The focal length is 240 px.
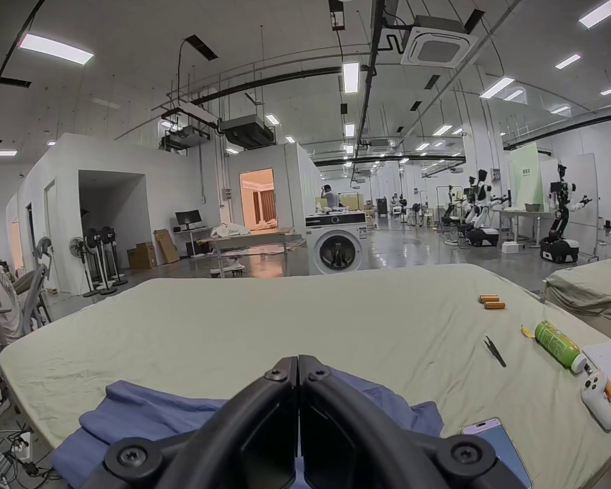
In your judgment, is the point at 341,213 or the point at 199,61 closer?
the point at 341,213

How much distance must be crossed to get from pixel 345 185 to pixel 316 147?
1.994m

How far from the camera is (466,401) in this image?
285 mm

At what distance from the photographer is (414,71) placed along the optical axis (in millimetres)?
5789

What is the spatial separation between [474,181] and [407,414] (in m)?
6.223

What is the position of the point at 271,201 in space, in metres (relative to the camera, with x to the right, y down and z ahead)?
(-1.100, -1.417, 7.673)

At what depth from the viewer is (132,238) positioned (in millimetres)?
5155

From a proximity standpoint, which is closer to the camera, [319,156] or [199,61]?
[199,61]

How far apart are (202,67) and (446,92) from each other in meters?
7.428

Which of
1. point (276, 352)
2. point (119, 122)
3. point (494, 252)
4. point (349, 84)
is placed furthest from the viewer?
point (119, 122)

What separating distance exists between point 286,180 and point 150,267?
459.1 centimetres

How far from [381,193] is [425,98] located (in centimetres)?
445.5

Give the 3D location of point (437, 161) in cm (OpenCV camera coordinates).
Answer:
(484.0, -307.8, 756.1)

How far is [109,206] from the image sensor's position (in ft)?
16.971

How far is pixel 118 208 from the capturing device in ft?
16.779

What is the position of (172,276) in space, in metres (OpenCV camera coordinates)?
(-2.545, 0.584, 4.046)

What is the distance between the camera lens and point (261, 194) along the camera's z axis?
7.677 metres

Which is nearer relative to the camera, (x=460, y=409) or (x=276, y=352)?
(x=460, y=409)

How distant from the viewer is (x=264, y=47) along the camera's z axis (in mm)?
4657

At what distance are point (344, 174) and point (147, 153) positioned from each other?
21.305 feet

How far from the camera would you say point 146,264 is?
193.04 inches

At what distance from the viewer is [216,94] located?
431.7cm

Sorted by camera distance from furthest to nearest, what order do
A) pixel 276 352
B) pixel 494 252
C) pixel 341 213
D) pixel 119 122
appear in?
pixel 119 122 > pixel 494 252 > pixel 341 213 > pixel 276 352
